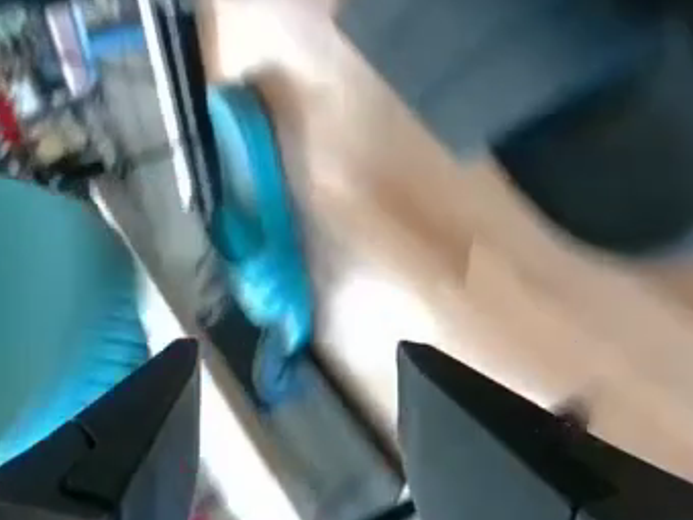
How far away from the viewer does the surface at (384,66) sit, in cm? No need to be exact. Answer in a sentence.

Looking through the camera, the surface at (384,66) is about 25 cm away.

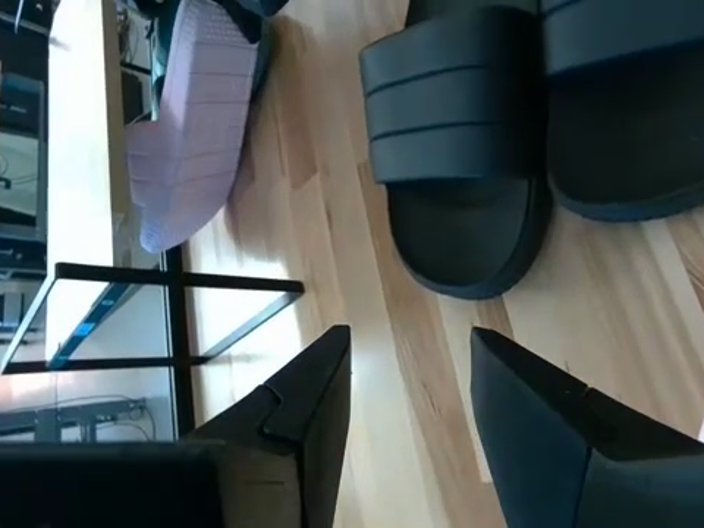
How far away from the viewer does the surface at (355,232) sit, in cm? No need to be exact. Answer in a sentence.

Looking through the camera, the surface at (355,232) is about 36 cm away.

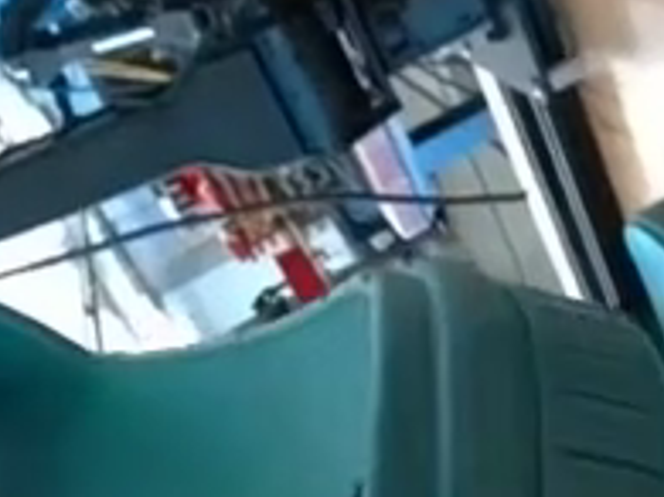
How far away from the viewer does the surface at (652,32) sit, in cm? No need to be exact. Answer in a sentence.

Looking through the camera, the surface at (652,32) is about 45 cm away.

